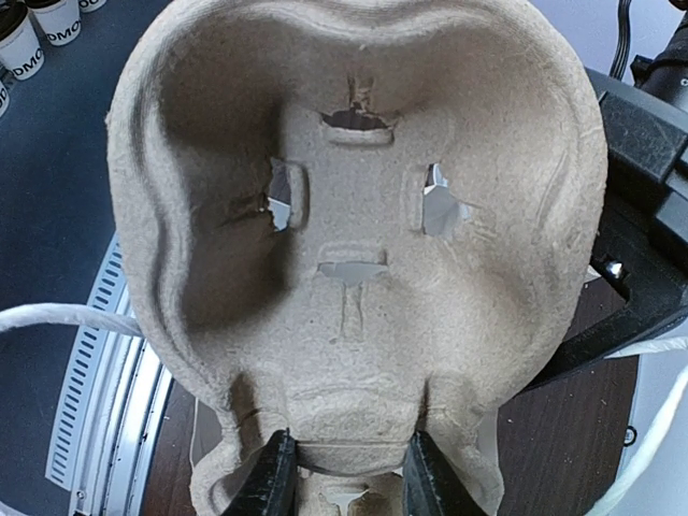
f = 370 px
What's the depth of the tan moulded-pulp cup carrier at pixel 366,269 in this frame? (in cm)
11 cm
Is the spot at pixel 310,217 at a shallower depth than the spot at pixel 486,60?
No
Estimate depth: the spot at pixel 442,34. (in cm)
6 cm
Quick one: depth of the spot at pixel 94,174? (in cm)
38 cm
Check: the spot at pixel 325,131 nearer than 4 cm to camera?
No
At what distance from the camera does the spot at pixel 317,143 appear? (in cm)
10 cm
